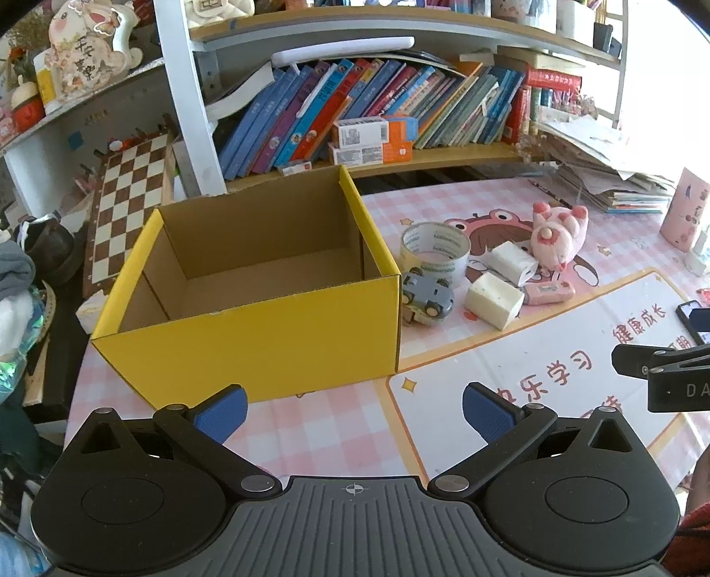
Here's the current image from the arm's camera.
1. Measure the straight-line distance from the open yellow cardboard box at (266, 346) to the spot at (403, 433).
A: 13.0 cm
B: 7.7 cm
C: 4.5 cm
A: 13.0 cm
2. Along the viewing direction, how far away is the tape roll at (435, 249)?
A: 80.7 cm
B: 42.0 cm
B: 42.0 cm
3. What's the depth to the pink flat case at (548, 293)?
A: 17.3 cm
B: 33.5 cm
B: 33.5 cm
